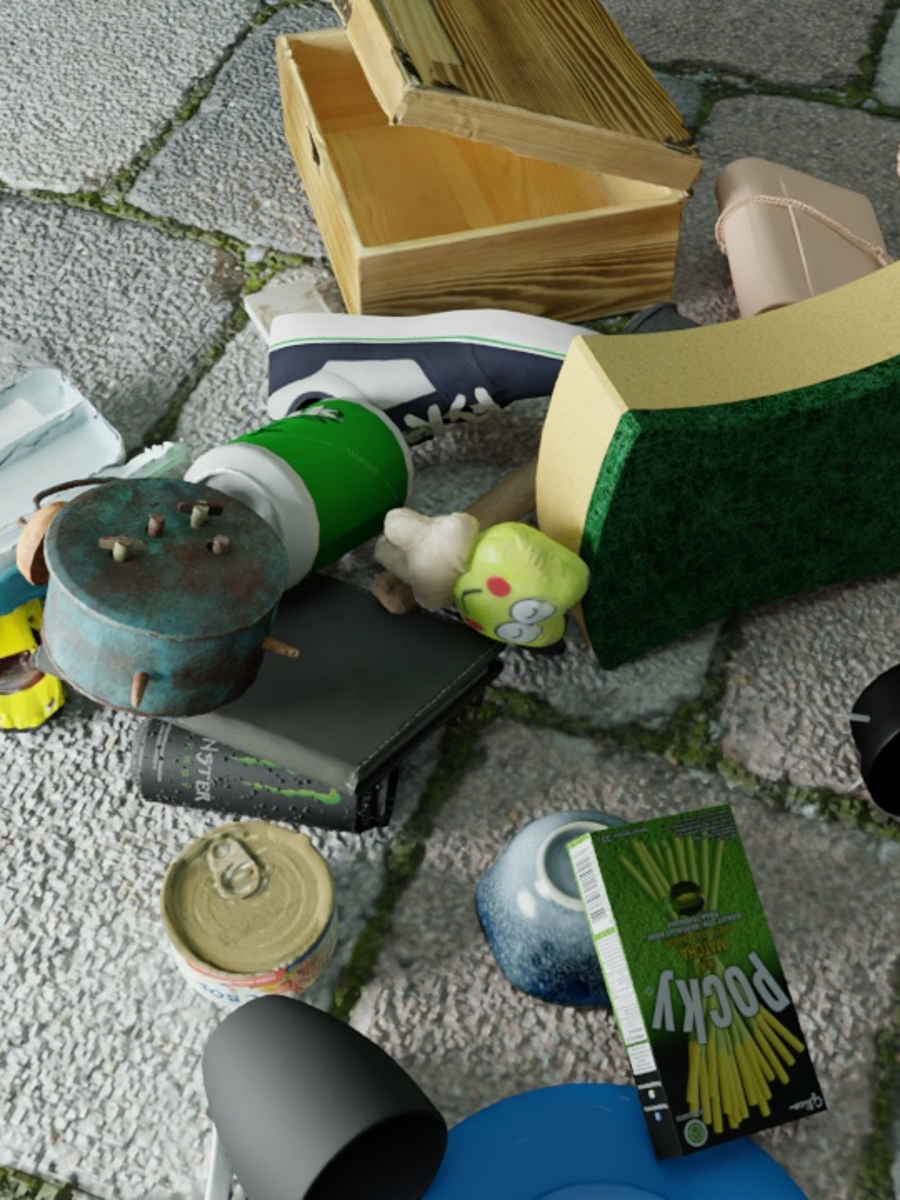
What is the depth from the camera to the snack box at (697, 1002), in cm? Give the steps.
Edge pixels: (647, 821), (742, 1137)
Actual span across the line of sight ≈ 15.5 cm
Apparent span = sqrt((742 - 647)^2 + (1137 - 821)^2) = 330 px
Focal length ≈ 1530 px
Depth = focal length * actual span / apparent span = 1530 * 15.5 / 330 = 71.9 cm
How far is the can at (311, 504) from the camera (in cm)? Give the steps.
Edge pixels: (186, 477), (410, 465)
Actual span across the line of sight ≈ 13.0 cm
Apparent span = sqrt((410 - 186)^2 + (477 - 465)^2) = 224 px
Depth = focal length * actual span / apparent span = 1530 * 13.0 / 224 = 88.8 cm
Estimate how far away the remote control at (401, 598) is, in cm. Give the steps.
Edge pixels: (372, 584), (564, 654)
Actual span across the line of sight ≈ 12.0 cm
Apparent span = sqrt((564 - 372)^2 + (654 - 584)^2) = 204 px
Depth = focal length * actual span / apparent span = 1530 * 12.0 / 204 = 90.0 cm
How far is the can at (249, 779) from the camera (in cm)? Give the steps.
Edge pixels: (131, 753), (394, 802)
Actual span across the line of sight ≈ 14.2 cm
Apparent span = sqrt((394 - 131)^2 + (802 - 753)^2) = 268 px
Depth = focal length * actual span / apparent span = 1530 * 14.2 / 268 = 81.1 cm
